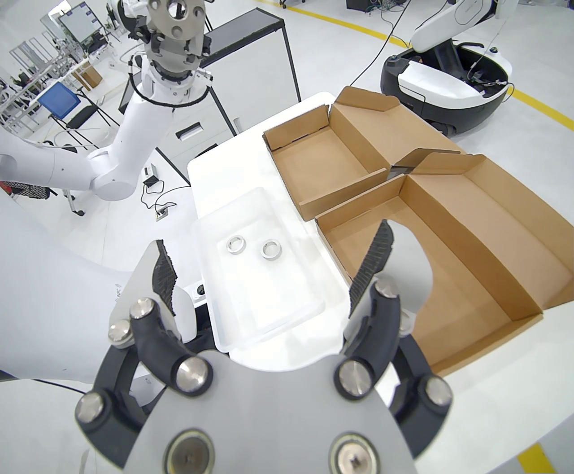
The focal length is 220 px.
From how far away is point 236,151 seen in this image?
758 mm

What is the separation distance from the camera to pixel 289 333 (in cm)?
41.9

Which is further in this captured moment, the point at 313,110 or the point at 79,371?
the point at 313,110

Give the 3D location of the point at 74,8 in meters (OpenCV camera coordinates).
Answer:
(-3.445, -3.733, 3.136)

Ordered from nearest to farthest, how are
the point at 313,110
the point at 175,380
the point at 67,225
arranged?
the point at 175,380
the point at 313,110
the point at 67,225

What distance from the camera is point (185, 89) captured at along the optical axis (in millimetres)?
370

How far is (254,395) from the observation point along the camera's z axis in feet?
0.172

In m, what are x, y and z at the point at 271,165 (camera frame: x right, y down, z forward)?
(-0.024, -0.195, 0.671)

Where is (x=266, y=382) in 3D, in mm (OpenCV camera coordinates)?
(-3, 40, 55)

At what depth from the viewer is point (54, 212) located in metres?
2.489

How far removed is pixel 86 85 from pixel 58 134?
99.0cm

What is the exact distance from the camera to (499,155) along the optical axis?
1.213 meters

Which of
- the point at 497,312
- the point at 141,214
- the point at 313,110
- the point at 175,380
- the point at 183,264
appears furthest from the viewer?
the point at 141,214

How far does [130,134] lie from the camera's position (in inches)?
16.42

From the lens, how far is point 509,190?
44.6 cm

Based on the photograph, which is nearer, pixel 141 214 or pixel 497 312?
pixel 497 312

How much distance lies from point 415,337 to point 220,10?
214.49 inches

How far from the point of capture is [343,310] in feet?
1.350

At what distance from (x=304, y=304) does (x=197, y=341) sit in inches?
11.60

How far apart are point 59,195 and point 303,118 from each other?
355.4 centimetres

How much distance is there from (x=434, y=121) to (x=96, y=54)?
5355 millimetres

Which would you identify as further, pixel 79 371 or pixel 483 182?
pixel 483 182

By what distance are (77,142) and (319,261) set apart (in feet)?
13.863
